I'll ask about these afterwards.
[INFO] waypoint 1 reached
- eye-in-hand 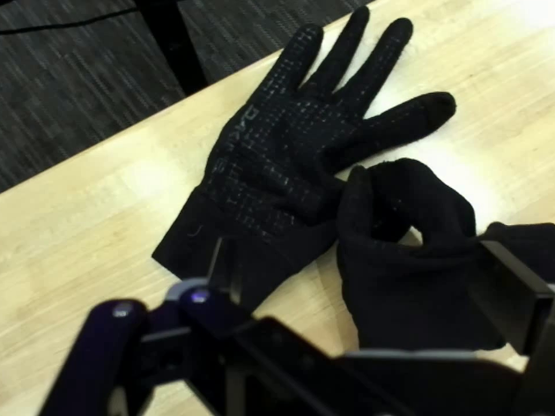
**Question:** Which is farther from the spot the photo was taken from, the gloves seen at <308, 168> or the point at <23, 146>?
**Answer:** The point at <23, 146>

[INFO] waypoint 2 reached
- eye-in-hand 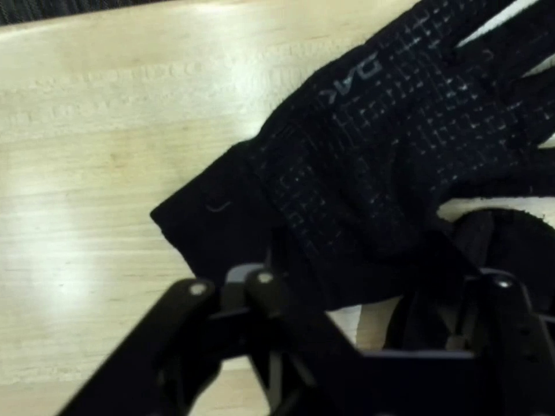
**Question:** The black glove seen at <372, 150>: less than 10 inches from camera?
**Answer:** Yes

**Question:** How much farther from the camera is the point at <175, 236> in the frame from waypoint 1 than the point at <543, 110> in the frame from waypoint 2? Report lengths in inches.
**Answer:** 5 inches

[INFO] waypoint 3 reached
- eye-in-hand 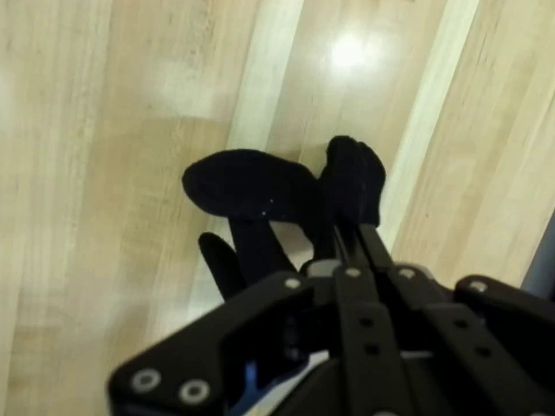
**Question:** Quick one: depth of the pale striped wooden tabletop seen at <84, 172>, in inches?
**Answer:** 10 inches

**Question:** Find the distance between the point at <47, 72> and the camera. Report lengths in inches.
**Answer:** 9 inches

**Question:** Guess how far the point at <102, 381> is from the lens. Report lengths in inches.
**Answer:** 12 inches

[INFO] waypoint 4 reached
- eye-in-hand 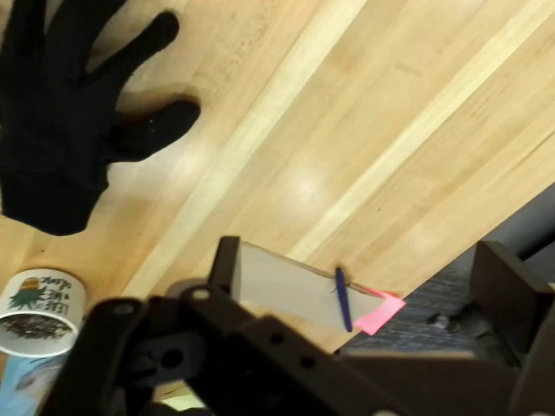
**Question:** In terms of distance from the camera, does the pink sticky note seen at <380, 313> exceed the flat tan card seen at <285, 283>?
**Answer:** Yes

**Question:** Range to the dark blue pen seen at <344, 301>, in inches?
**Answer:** 21 inches

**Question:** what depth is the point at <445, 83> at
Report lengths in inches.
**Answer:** 14 inches

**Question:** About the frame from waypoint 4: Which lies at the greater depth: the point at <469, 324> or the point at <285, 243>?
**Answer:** The point at <469, 324>

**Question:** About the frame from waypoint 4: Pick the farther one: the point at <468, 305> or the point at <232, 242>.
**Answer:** The point at <468, 305>

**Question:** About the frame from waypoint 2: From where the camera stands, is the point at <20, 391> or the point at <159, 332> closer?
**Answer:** The point at <159, 332>

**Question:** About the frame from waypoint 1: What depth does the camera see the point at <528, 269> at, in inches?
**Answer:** 5 inches

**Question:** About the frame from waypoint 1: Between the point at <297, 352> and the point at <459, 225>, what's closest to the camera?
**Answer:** The point at <297, 352>

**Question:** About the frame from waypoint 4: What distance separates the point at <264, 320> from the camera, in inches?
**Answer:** 4 inches

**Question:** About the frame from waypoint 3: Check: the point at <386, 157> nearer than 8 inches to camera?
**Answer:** No

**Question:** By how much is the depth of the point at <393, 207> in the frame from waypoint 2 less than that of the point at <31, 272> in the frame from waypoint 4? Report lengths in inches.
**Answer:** 10 inches

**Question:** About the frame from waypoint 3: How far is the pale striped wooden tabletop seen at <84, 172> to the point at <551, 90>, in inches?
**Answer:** 15 inches

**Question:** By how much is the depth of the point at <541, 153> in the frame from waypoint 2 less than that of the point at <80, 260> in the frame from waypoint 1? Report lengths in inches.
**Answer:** 5 inches

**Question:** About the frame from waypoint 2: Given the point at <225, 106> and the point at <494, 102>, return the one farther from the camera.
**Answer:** The point at <225, 106>

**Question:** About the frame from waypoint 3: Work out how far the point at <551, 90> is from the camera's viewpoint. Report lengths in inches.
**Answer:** 14 inches

